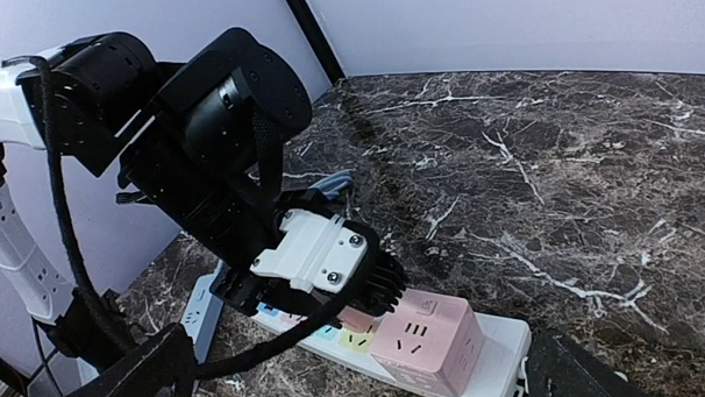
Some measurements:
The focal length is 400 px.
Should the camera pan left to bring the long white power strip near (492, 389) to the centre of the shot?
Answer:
no
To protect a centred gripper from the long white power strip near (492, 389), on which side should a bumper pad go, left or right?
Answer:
right
